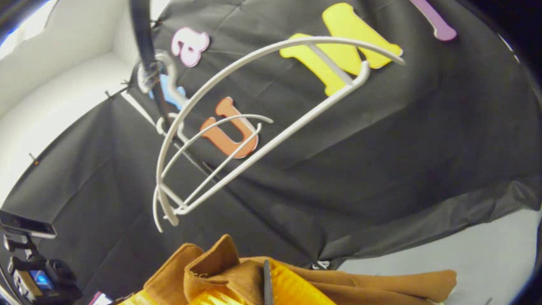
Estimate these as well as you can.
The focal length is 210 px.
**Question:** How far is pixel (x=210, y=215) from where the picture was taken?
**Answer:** Approx. 1032 mm

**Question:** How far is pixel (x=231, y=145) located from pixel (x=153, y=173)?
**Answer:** Approx. 509 mm

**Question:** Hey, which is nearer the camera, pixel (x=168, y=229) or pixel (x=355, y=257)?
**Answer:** Pixel (x=168, y=229)

